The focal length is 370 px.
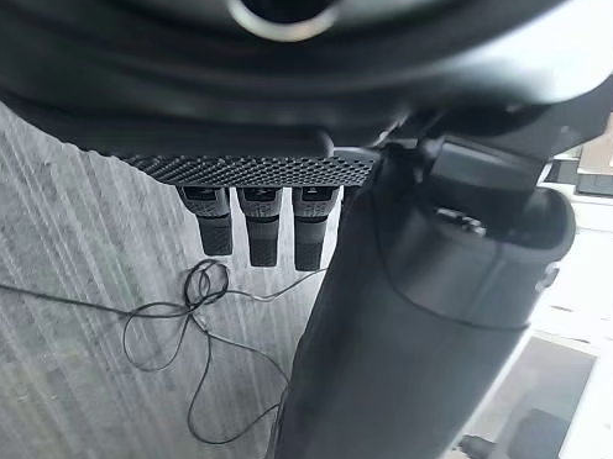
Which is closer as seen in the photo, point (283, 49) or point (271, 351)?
point (283, 49)

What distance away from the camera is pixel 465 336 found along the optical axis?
0.057 metres

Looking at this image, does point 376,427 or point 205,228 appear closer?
point 376,427

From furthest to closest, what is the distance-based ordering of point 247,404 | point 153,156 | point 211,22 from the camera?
point 247,404, point 153,156, point 211,22

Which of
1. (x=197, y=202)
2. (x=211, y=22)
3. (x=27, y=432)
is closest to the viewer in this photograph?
(x=211, y=22)

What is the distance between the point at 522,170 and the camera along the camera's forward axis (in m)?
0.056

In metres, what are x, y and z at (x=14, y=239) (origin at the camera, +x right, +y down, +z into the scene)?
(-0.476, 0.017, 0.594)

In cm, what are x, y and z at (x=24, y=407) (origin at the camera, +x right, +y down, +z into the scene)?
(-51.3, 32.4, 63.9)

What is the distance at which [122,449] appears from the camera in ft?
2.696

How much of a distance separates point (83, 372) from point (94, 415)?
11.3 centimetres

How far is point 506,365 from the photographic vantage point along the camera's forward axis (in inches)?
2.39

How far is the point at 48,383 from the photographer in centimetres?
66.8

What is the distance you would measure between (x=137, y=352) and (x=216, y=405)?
0.353 meters

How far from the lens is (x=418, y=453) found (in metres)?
0.064

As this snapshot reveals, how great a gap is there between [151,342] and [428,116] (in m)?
0.906

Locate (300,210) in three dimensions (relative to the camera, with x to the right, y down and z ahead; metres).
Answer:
(-0.002, -0.007, 0.148)

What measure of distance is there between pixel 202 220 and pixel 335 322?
0.109m

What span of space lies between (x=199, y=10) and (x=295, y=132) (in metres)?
0.021

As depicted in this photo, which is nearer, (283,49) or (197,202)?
(283,49)

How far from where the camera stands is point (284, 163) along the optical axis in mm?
83

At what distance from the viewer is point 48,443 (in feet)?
2.241

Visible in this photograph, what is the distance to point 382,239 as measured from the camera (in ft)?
0.190

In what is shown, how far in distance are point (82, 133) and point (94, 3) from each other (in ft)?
0.068
